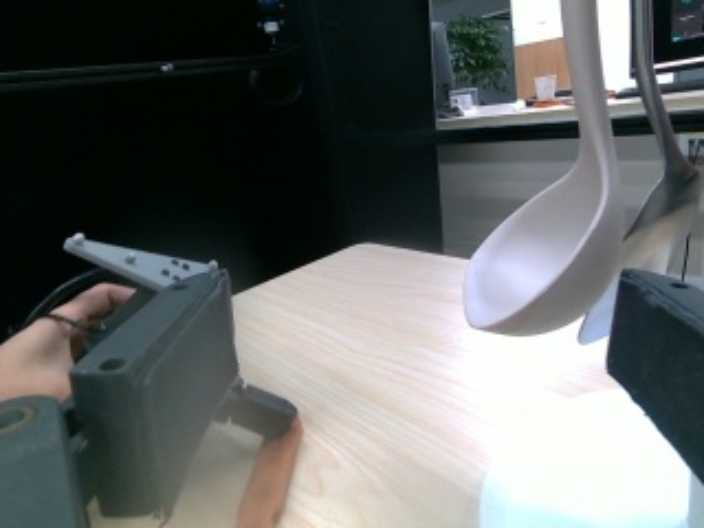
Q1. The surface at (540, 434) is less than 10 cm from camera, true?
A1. no

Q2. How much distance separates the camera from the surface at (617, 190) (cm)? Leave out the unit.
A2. 15.2

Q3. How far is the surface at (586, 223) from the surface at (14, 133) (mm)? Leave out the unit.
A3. 1248

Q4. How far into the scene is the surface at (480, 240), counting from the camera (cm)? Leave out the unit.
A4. 172.3

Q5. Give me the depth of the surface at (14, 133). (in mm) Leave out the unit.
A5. 1077

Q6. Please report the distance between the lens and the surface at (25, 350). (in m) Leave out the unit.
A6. 0.274

